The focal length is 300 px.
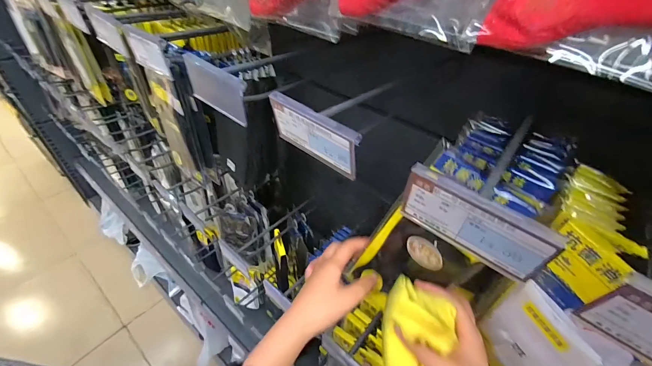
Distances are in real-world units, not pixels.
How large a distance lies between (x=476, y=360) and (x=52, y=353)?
5.707ft

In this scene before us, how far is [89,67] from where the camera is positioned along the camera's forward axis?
2.522 feet

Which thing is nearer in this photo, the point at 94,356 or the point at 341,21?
the point at 341,21

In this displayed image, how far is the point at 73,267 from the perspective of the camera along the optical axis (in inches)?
67.20

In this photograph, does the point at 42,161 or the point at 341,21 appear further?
the point at 42,161

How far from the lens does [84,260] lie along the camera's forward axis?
5.614 ft

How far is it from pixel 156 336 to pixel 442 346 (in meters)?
1.659

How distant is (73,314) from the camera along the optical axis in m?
1.531

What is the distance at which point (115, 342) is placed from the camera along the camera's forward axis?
1.301 metres

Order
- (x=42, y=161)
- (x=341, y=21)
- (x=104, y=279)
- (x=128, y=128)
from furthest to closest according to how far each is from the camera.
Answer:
(x=42, y=161)
(x=104, y=279)
(x=128, y=128)
(x=341, y=21)

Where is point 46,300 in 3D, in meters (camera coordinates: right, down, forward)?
(-1.547, 0.649, 1.655)

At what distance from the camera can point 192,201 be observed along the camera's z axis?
85.9 cm

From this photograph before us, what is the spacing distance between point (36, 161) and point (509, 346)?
292.2 centimetres

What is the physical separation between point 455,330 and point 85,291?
1.974 m

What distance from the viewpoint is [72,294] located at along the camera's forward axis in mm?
1609

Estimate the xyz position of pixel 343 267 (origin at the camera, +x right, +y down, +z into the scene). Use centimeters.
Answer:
(2.0, 9.9, 35.0)

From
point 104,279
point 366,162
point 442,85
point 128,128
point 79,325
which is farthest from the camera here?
point 104,279

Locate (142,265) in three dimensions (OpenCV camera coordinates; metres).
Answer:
(-0.878, 0.394, 1.429)

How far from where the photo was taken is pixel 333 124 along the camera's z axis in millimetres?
201

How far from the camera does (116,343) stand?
1.298 m

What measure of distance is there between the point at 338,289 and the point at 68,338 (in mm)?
1699

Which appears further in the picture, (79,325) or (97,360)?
(79,325)

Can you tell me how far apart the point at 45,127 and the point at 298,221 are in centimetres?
167.5
